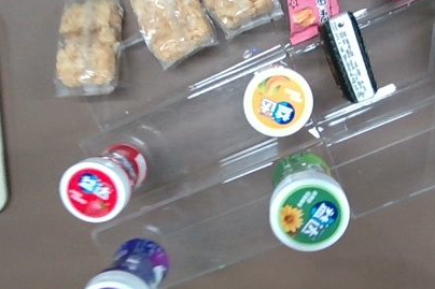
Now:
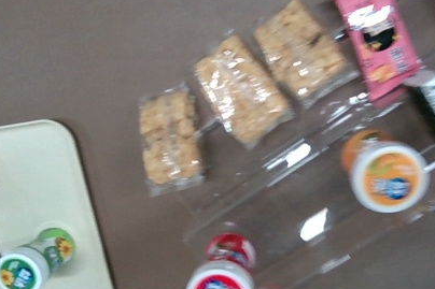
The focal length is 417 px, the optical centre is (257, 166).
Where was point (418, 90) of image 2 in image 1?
[327, 27]
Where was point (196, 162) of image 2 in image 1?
[109, 71]
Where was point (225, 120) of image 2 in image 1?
[148, 36]
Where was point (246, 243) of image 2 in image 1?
[140, 157]
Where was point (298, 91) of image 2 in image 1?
[223, 19]
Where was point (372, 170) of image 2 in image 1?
[262, 89]
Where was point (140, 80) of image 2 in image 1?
out of view
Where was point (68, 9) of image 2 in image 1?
out of view
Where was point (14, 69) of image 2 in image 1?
out of view
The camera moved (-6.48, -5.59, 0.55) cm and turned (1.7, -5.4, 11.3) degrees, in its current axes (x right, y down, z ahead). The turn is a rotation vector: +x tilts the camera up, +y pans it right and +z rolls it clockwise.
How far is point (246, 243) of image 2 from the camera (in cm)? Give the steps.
Match in image 1: (140, 157)
Lens distortion: small
Corrected for the turn = (140, 157) rotated by (-1.7, 5.4, -11.3) degrees = (183, 188)
Parallax in x = 183 − 246 = -63 px
Pixels from centre = 183 − 257 = -74 px
Depth = (focal length × move right − pixels from centre × move ahead) / parallax = (417 × (-6.48) − (-74) × 0.55) / (-63) = (-2702.16 − (-40.7)) / (-63) = -2661.46 / (-63) = 42.2 cm
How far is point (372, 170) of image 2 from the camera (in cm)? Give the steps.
Match in image 1: (262, 89)
Lens distortion: small
Corrected for the turn = (262, 89) rotated by (-1.7, 5.4, -11.3) degrees = (287, 98)
Parallax in x = 287 − 372 = -85 px
Pixels from centre = 287 − 257 = 30 px
Depth = (focal length × move right − pixels from centre × move ahead) / parallax = (417 × (-6.48) − 30 × 0.55) / (-85) = (-2702.16 − 16.5) / (-85) = -2718.66 / (-85) = 32.0 cm
